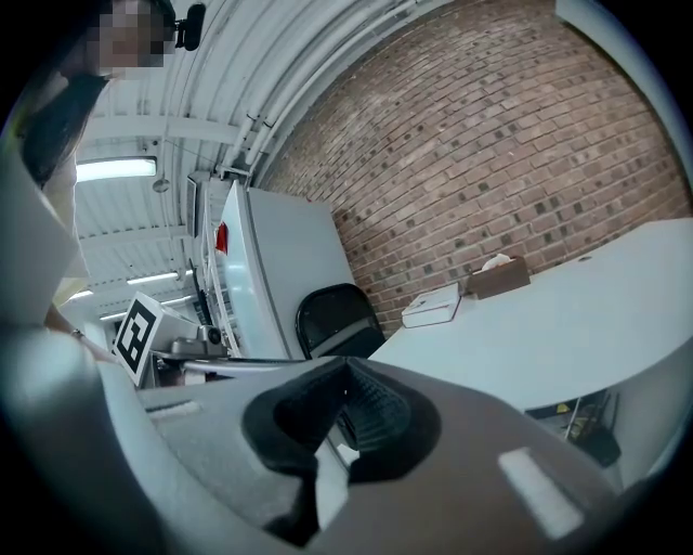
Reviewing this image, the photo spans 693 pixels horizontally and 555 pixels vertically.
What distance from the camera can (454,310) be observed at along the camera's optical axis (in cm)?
48.3

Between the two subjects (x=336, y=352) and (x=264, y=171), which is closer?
(x=336, y=352)

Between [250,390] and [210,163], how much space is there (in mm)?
2600

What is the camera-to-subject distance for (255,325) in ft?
1.968

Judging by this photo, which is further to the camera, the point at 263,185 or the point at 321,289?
the point at 263,185

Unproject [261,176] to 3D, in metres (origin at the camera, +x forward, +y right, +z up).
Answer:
(1.705, -1.057, 1.247)

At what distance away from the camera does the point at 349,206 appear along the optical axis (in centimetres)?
97.1

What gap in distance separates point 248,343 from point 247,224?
22.67 inches

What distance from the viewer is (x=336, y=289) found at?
29.15 inches

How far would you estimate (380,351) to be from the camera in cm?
45.8

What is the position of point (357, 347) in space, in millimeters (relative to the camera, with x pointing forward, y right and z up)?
(711, 48, -318)

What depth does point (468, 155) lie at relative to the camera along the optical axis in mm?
523

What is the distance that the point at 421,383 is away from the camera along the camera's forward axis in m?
0.067

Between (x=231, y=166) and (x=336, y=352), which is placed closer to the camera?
(x=336, y=352)

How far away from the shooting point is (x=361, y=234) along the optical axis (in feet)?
3.105

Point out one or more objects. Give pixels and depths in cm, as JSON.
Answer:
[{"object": "tall white cabinet", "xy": [287, 271], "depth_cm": 63.8}]

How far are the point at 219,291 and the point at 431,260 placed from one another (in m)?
1.215

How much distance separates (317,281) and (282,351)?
0.333 metres
